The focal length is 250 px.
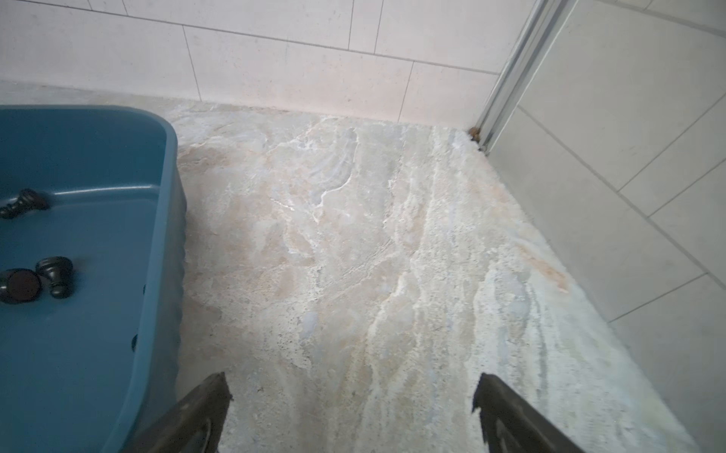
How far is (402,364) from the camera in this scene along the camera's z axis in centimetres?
17.0

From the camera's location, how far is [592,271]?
0.292m

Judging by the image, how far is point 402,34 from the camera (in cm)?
35.3

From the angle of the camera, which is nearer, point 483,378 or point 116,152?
point 483,378

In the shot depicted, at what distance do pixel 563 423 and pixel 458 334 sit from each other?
0.078 m

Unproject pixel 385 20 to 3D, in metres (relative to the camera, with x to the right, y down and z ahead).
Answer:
(0.048, -0.281, 0.341)

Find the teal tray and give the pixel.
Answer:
(168, 235)

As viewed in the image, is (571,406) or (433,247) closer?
(571,406)

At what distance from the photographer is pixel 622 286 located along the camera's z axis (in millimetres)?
265

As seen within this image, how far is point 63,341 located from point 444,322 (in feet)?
0.812

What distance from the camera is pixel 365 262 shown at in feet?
0.722

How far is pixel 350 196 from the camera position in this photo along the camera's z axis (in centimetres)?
27.2

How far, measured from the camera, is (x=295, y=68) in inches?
14.50

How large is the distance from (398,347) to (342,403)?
51mm

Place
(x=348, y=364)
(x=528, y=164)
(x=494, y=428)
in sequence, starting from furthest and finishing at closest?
(x=528, y=164), (x=348, y=364), (x=494, y=428)

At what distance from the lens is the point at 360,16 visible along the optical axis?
0.335 metres

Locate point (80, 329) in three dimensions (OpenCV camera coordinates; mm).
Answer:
(-166, 49, 156)

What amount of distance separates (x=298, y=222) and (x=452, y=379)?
169 millimetres
